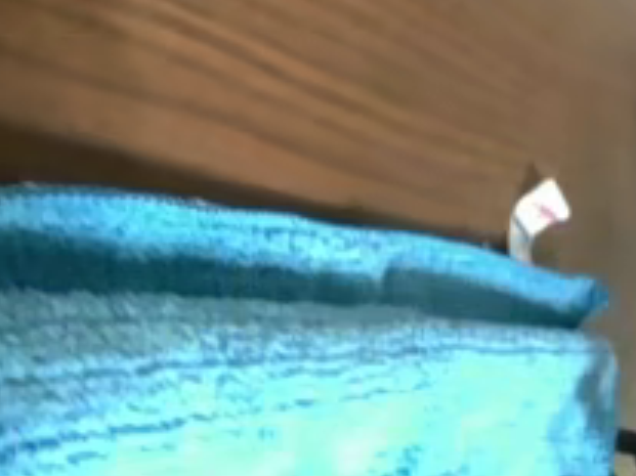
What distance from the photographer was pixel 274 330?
0.181m

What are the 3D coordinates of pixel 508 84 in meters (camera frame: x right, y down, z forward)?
(0.060, -0.049, 0.316)

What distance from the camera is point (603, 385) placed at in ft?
1.148

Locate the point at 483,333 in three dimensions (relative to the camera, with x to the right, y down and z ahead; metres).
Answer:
(0.042, 0.024, 0.262)

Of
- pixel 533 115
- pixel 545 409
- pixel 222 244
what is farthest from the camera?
pixel 533 115

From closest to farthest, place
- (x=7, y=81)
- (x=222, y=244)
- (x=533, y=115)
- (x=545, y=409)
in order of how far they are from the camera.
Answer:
1. (x=7, y=81)
2. (x=222, y=244)
3. (x=545, y=409)
4. (x=533, y=115)

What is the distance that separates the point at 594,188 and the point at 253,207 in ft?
0.737

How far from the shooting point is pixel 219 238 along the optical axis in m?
0.191

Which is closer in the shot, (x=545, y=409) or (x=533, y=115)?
(x=545, y=409)

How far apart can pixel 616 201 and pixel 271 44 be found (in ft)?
0.834

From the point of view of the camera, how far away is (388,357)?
0.216 meters

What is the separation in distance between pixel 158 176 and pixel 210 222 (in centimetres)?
1.3

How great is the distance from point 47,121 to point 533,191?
8.36 inches

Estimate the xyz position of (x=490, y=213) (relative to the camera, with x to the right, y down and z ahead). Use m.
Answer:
(0.053, -0.008, 0.316)

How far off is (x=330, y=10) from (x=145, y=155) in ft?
0.221

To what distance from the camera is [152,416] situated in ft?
0.498

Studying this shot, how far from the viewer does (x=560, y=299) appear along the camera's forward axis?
0.340m

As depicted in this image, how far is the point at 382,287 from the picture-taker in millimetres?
245

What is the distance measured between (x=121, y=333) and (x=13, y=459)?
0.026m

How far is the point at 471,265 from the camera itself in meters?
0.289

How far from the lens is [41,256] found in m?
0.153

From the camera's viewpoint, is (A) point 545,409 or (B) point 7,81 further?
(A) point 545,409

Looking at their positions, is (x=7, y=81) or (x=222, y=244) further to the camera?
(x=222, y=244)
